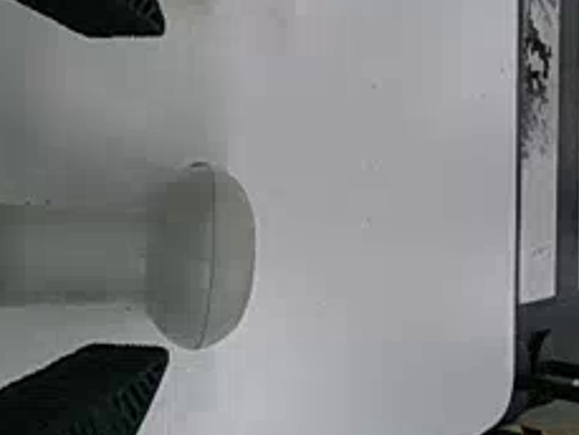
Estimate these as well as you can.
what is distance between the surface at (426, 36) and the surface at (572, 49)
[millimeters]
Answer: 2701 millimeters.
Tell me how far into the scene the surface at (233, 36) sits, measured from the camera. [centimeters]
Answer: 27.9 centimeters.
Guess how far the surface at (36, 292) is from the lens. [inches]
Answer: 8.0 inches.
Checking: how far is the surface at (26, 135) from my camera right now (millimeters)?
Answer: 217 millimeters.
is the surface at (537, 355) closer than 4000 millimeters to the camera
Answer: Yes.
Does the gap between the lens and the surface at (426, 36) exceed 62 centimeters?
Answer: No.
